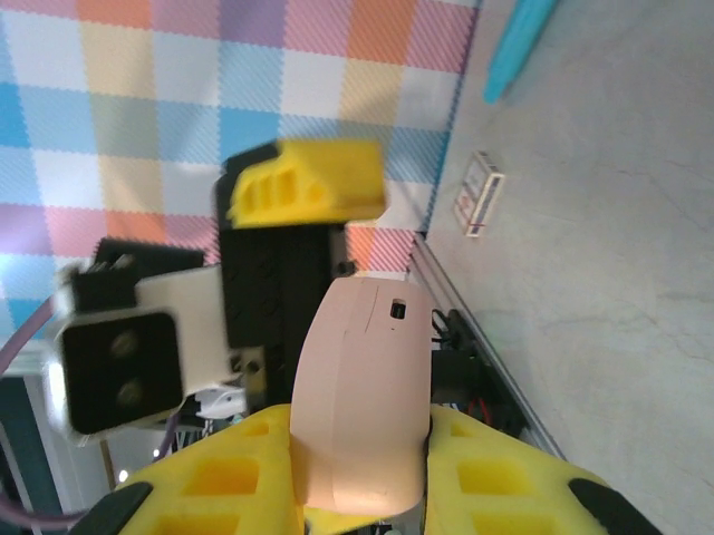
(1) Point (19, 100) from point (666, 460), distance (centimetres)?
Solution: Just about 80.8 cm.
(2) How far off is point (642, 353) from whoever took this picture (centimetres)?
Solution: Looks like 30.1 cm.
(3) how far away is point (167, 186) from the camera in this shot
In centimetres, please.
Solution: I'd say 67.7 cm.
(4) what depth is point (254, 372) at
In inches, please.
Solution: Looks like 7.5 in.
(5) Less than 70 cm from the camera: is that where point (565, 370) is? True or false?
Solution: true
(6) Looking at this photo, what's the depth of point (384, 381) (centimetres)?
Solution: Close to 8.0 cm.
